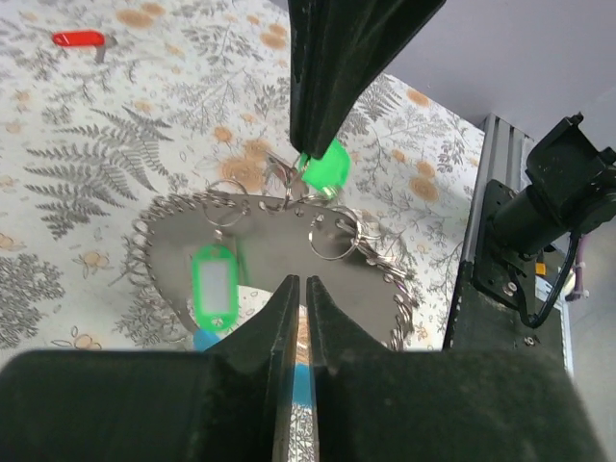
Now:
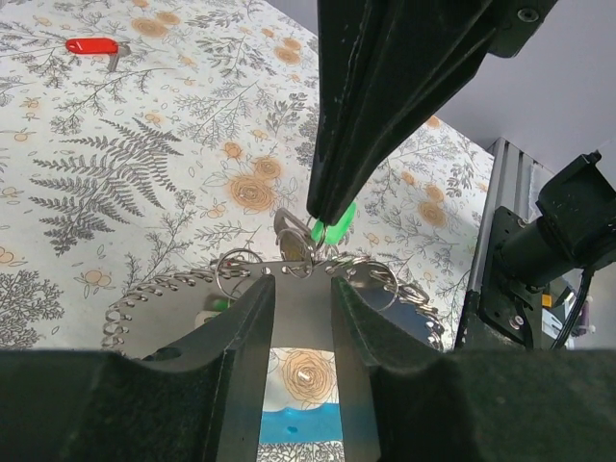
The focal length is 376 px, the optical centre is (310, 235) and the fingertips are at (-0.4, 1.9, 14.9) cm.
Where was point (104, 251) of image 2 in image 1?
[101, 234]
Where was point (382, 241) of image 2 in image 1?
[374, 216]
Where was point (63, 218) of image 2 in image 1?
[58, 204]
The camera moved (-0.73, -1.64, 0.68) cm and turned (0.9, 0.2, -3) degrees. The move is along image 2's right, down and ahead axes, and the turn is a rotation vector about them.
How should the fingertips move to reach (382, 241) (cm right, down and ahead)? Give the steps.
In image 1: (374, 216)
Lens distortion: small
Corrected for the turn = (374, 216) rotated by (-0.9, -0.2, 3) degrees = (373, 225)
Shift in y = 225 - 241 = -16 px
Pixels from centre = 225 - 235 = -10 px
Depth = (focal length × move down - pixels from centre × move ahead) / shift = (376 × (-1.64) - (-10) × 0.68) / (-16) = (-616.64 - (-6.8)) / (-16) = -609.84 / (-16) = 38.1 cm
Right of the camera = (x - centre x) × depth / focal length = (382 - 310) × 38.1 / 376 = 7.3 cm
Down from the camera = (y - centre y) × depth / focal length = (241 - 235) × 38.1 / 376 = 0.6 cm
Offset = (right, down, depth) - fingertips = (7.3, 0.6, 38.1) - (-0.4, 1.9, 14.9) = (7.7, -1.3, 23.2) cm
Between the fingers? no
